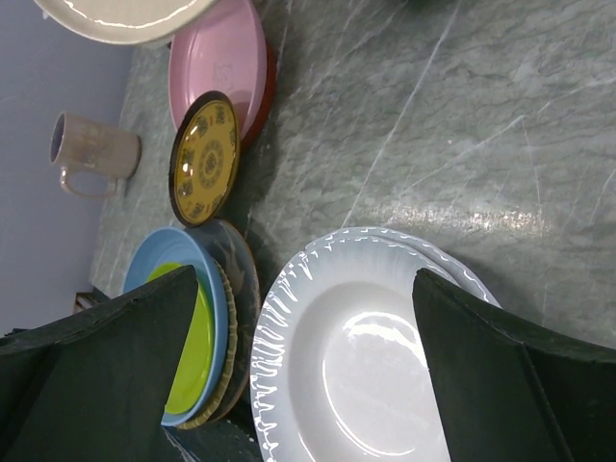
Input: How far do I need to slide sideways to line up with the gold-patterned plate at x=204, y=164 (cm)? No need to be exact. Just the number. Positive means right.
Output: -12
Input: Give the distance from the end effector fingertips to the white plate at x=341, y=385. (Unit: cm) No need to be exact. Just the number.
Output: 16
Input: Tell the distance of the fingers tips to the blue plate at x=169, y=244. (Unit: cm) No need to be exact. Just the number.
Output: 31
Input: Would moving the gripper 50 centimetres in its pointing direction leave it still before the gold-patterned plate at x=204, y=164? Yes or no?
Output: No.
